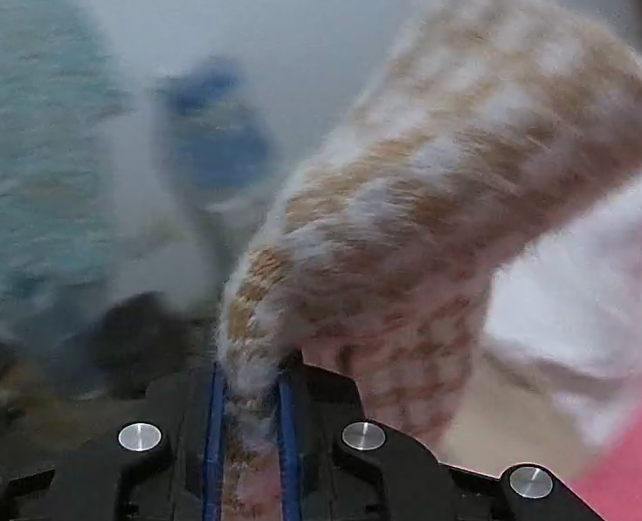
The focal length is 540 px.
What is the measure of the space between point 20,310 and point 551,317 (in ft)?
5.42

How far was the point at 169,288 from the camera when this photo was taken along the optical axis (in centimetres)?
181.9

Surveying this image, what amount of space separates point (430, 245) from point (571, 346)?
1.200 ft

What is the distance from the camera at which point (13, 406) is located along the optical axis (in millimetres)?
1420

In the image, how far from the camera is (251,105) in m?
1.68

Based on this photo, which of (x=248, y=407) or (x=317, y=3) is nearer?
(x=248, y=407)

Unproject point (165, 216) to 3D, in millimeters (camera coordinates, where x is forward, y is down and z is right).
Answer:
(1730, -141, -514)

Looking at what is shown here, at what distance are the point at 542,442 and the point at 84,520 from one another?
1.261ft

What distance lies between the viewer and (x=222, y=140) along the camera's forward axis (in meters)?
1.50

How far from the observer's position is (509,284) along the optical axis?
459 millimetres

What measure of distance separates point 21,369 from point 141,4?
1130 millimetres

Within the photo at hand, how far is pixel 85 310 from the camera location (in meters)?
1.71

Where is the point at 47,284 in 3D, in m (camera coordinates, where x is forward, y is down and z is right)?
(1.607, 0.094, -0.890)

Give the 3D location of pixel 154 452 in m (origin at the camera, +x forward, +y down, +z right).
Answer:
(0.079, 0.031, -0.026)

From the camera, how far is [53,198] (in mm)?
1583

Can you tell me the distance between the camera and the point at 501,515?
0.08 m

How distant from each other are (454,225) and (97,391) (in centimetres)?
181.1

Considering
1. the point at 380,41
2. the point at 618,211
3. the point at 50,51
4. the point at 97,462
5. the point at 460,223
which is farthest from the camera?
the point at 380,41

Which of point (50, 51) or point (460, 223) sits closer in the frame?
point (460, 223)

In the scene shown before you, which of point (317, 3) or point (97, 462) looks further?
point (317, 3)

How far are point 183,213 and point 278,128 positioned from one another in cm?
42.2

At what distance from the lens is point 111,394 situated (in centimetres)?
151.9

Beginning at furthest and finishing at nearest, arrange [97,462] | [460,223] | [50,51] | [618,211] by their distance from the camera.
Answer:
[50,51], [618,211], [460,223], [97,462]
